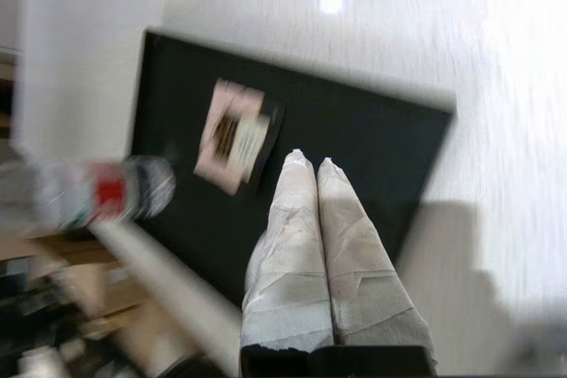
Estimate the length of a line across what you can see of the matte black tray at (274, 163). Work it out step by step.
True size ≈ 23.9 cm
Edge pixels: (236, 303), (299, 72)
Size in pixels = sqrt((299 - 236)^2 + (303 - 72)^2) = 239 px
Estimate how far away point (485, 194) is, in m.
0.220
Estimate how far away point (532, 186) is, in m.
0.204
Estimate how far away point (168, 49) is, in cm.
42.6
